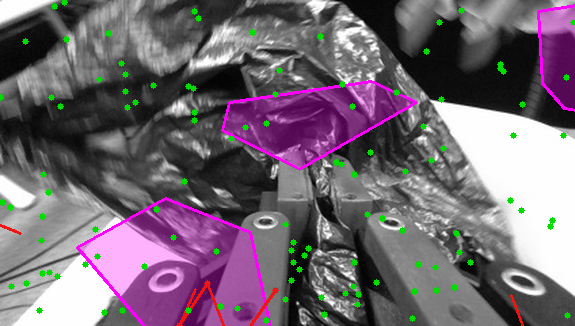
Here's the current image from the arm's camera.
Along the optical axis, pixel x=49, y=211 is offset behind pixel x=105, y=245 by 0.90 m.
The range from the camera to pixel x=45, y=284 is 1.15 m.
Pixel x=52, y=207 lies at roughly 1.42 m from the camera.
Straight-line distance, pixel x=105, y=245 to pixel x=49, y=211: 1.22 m.
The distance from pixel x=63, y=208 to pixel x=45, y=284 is 0.38 m.
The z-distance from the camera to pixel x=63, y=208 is 1.40 m.
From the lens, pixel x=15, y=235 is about 1.33 m away.
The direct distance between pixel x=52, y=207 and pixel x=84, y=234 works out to 0.29 m.
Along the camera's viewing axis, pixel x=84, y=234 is 1.29 m out.
